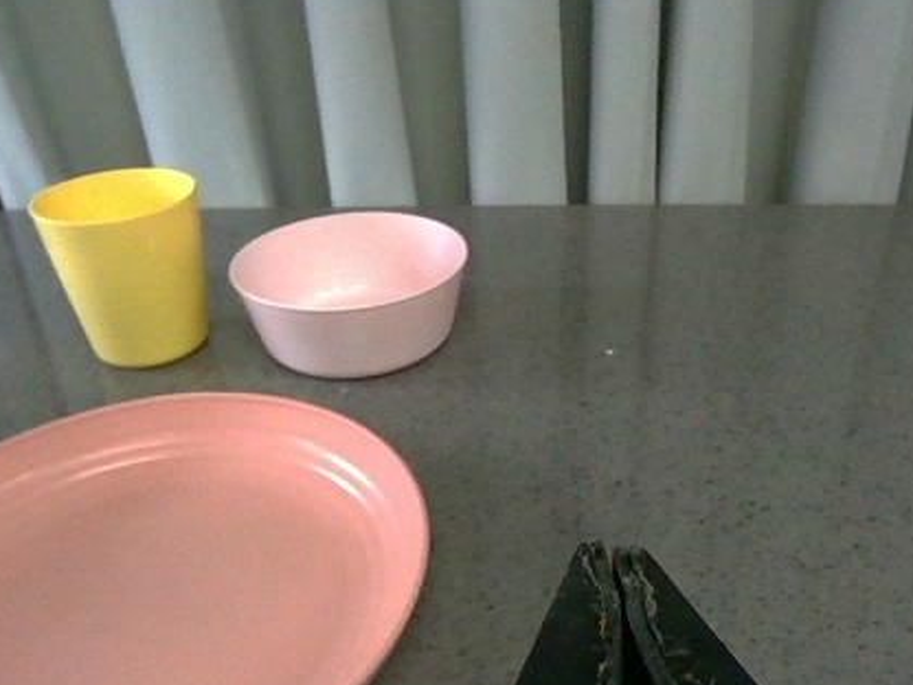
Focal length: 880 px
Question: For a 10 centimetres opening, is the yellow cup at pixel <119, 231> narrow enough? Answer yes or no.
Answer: yes

